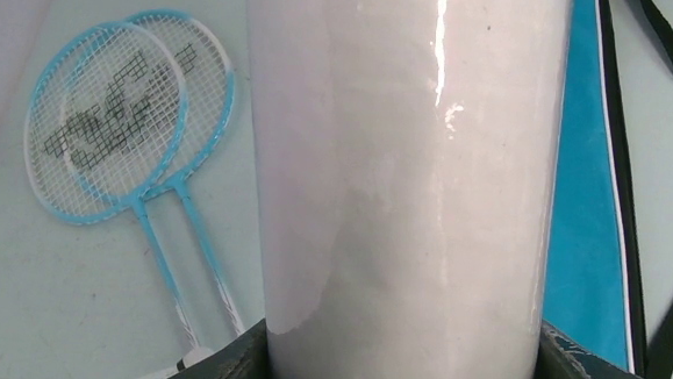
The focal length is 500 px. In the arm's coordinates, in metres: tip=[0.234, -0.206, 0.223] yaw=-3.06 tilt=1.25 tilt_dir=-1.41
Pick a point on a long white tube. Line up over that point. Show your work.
Long white tube: at (409, 71)
Spot straight below the gripper: (405, 321)
Offset right in the picture ≈ 0.023 m
Offset up in the picture ≈ 0.019 m
Picture right, in the arm's axes = (cos(yaw), sin(yaw)) = (cos(-3.06), sin(-3.06)) = (-0.997, -0.082)
Picture up, in the arm's axes = (-sin(yaw), cos(yaw)) = (0.082, -0.997)
Move = offset right * picture right + offset up * picture up = 0.023 * (-0.997, -0.082) + 0.019 * (0.082, -0.997) = (-0.021, -0.021) m
New position = tip + move = (0.234, -0.206) + (-0.021, -0.021) = (0.213, -0.227) m
Distance to move = sqrt((-0.021)^2 + (-0.021)^2) = 0.030 m
Lined up before the move (within 0.02 m)? 0.030 >= 0.02, so no
